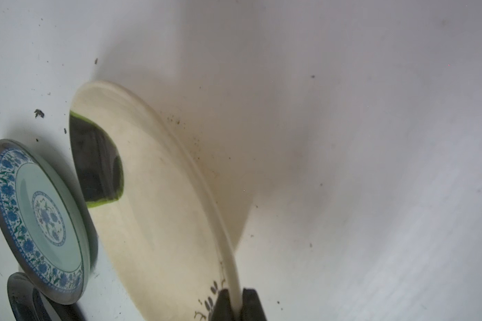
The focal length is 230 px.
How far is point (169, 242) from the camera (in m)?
0.144
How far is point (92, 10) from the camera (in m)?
0.135
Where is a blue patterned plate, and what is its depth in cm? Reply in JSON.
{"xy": [38, 214], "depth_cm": 22.8}
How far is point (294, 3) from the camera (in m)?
0.088
